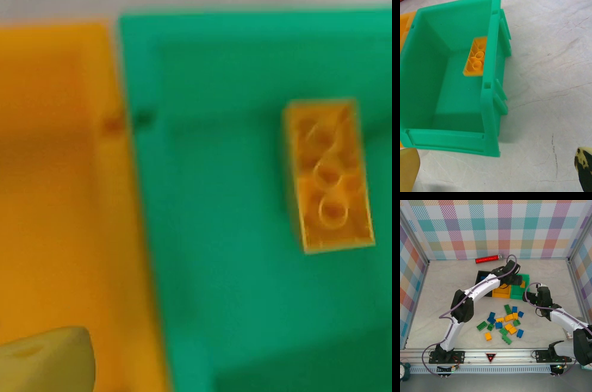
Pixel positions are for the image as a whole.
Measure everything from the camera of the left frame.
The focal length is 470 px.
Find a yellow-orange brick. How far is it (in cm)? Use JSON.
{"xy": [329, 175], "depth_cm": 20.6}
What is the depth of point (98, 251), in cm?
19.9
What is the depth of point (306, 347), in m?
0.21
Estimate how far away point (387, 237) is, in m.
0.21
